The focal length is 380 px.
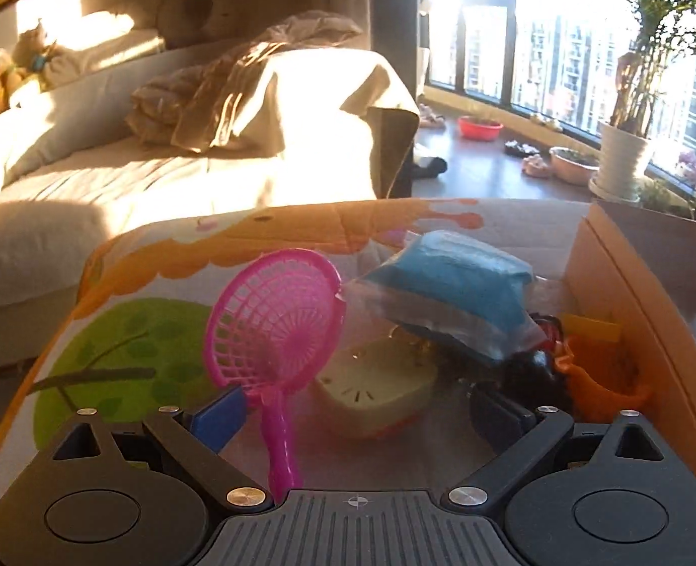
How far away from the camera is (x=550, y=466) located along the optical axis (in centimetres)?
6.9

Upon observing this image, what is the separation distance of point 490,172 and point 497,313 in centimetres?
202.0

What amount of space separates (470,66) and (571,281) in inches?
138.58

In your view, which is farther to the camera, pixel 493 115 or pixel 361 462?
pixel 493 115

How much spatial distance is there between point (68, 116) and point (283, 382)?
1.40m

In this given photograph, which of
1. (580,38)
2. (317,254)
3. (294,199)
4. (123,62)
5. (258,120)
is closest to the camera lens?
(317,254)

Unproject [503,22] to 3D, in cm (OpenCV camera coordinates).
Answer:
(125.2, -215.2, 235.0)

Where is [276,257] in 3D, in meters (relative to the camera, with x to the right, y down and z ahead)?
(-0.038, -0.014, 0.195)

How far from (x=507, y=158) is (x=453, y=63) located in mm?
1706

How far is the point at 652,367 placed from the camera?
12.9 centimetres

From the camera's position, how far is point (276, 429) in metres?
0.14

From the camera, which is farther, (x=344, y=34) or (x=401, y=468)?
(x=344, y=34)

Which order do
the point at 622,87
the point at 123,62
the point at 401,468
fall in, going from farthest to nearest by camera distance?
the point at 622,87, the point at 123,62, the point at 401,468

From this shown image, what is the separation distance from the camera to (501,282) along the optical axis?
0.16 m

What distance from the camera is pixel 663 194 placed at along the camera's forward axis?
1336 mm

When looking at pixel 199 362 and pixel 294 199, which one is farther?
pixel 294 199

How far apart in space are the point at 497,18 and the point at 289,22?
8.522 feet

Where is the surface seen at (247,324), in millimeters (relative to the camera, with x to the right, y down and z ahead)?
(-50, 21, 184)

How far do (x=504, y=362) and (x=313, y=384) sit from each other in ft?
0.28

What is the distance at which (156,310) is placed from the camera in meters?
0.23

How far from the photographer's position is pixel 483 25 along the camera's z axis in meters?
2.57

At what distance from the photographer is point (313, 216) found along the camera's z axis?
0.33m

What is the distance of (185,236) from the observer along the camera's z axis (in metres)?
0.31
